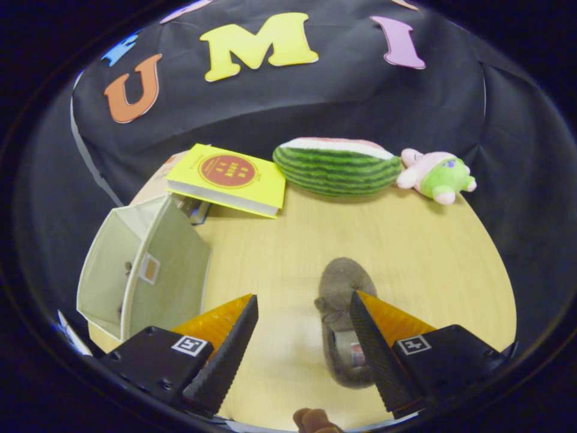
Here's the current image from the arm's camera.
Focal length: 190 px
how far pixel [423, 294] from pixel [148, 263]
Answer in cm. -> 41.3cm
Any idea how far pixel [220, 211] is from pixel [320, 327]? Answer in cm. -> 37.9cm
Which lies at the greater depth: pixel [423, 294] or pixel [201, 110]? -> pixel [201, 110]
